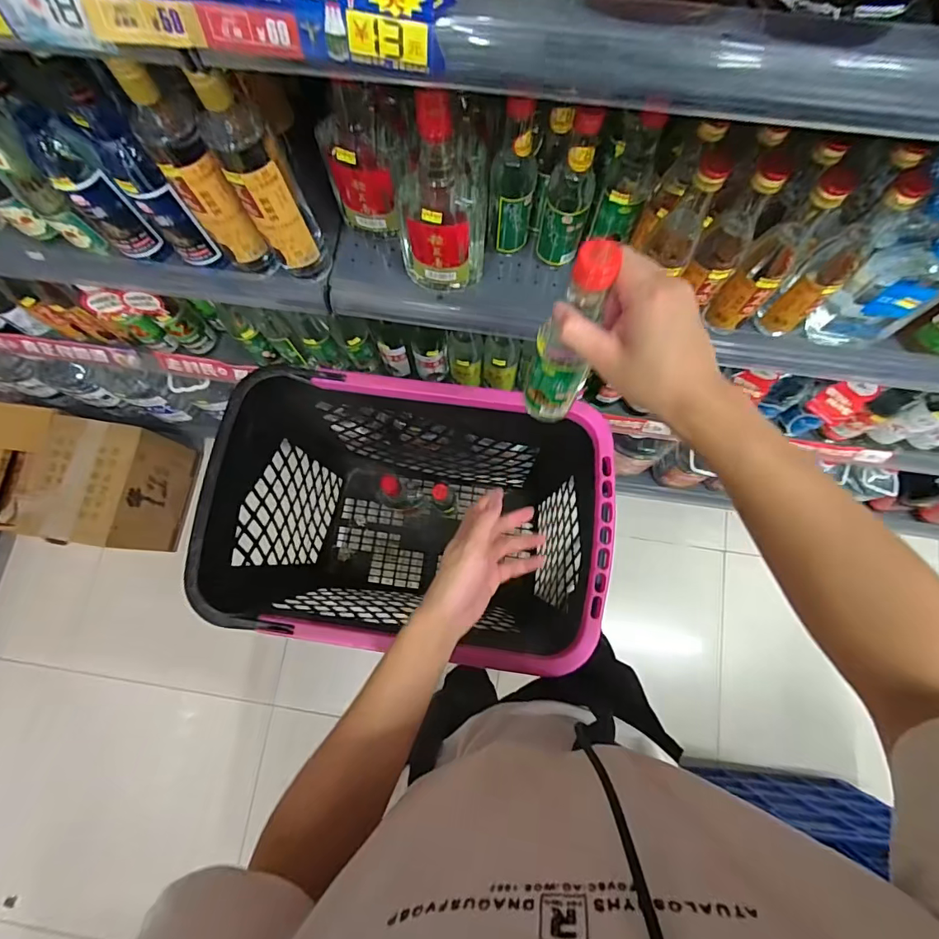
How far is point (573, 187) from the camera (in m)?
0.51
